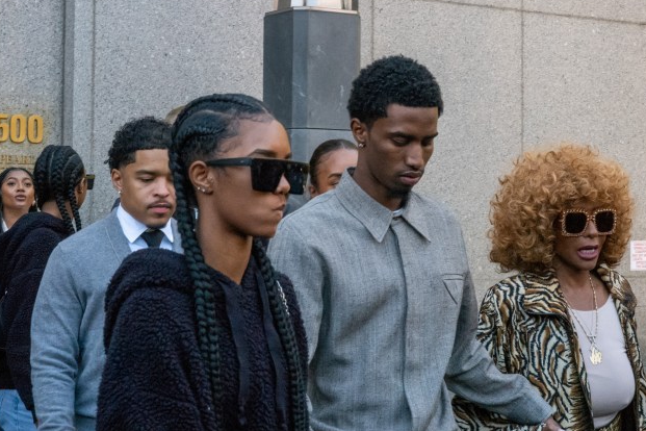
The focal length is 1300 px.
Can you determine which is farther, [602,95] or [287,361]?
[602,95]

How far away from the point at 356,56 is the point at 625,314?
2686mm

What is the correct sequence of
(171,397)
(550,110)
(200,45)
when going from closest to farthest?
(171,397)
(200,45)
(550,110)

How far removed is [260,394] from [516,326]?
2.07 m

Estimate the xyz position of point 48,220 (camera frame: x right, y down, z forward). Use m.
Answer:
(-1.22, 0.02, 5.77)

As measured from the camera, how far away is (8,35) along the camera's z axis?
1055 cm

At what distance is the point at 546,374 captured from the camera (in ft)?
14.5

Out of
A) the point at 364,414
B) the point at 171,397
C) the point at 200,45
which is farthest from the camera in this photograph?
the point at 200,45

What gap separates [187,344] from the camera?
2507mm

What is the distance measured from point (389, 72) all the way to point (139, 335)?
1.58 meters

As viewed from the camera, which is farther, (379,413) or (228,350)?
(379,413)

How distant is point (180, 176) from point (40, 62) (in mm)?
8312

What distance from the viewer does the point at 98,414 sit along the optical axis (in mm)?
2535

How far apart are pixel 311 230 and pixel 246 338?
110cm

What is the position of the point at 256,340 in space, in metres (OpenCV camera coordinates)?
(-0.14, 0.26, 2.65)

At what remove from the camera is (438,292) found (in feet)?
12.4

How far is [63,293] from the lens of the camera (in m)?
4.38

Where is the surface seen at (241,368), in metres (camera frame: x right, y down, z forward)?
(-0.16, 0.30, 2.58)

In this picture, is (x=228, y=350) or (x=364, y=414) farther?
(x=364, y=414)

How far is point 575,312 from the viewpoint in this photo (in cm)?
459

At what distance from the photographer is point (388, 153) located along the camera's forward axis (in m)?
3.75

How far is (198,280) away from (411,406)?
124 centimetres

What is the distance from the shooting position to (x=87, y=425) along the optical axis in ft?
14.3
